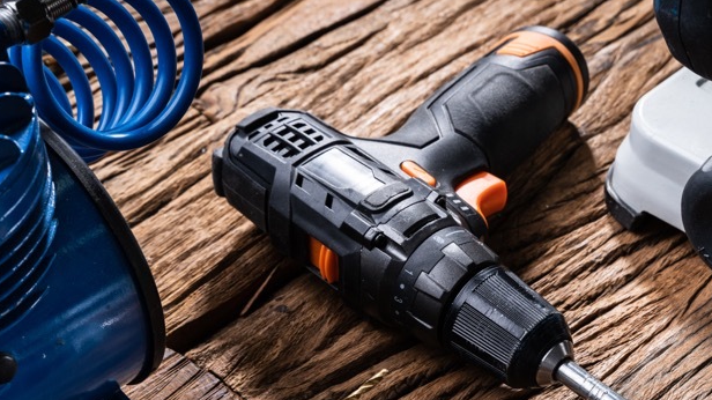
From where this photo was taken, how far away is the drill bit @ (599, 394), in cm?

94.5 cm

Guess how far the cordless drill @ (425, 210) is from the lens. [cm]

97.4 cm

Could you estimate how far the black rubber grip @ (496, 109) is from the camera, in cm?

104.0 cm

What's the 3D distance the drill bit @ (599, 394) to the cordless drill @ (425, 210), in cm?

12.2 cm

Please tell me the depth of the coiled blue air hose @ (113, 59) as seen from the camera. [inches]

38.6 in

